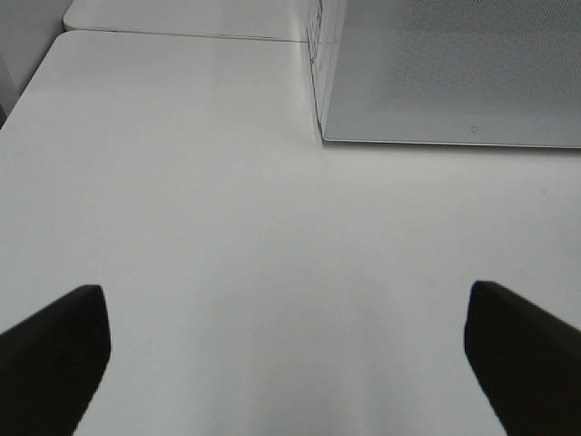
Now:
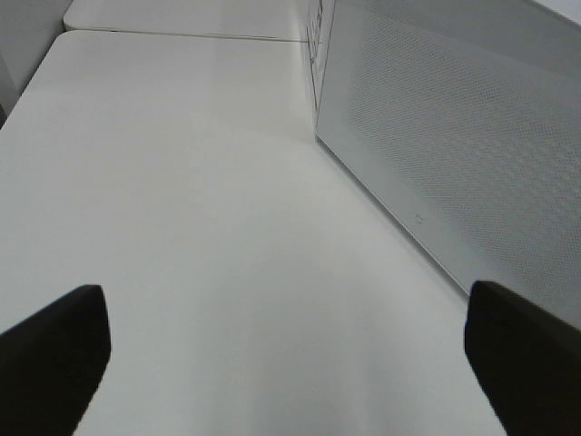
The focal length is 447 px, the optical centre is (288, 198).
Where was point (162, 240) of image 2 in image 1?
[162, 240]
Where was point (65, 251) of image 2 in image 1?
[65, 251]
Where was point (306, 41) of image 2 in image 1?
[306, 41]
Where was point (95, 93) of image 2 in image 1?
[95, 93]
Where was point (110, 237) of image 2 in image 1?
[110, 238]
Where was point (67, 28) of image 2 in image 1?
[67, 28]
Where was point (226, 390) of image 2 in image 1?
[227, 390]
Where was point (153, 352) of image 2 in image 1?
[154, 353]
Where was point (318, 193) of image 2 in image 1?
[318, 194]
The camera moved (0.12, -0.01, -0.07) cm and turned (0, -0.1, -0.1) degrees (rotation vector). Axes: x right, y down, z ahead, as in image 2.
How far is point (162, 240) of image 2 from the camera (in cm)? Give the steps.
Match in image 1: (162, 240)
Lens distortion: small
Without the rotation = (162, 240) rotated by (0, 0.1, 0.1) degrees = (163, 240)
Parallax in x = 163 - 162 = 1 px, too small to triangulate
Depth by eye ≈ 39.1 cm
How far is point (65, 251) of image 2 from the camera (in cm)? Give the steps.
Match in image 1: (65, 251)
Lens distortion: small
Without the rotation = (65, 251) rotated by (0, 0.1, 0.1) degrees = (66, 251)
Parallax in x = 66 - 65 = 1 px, too small to triangulate
Depth by eye ≈ 37.8 cm
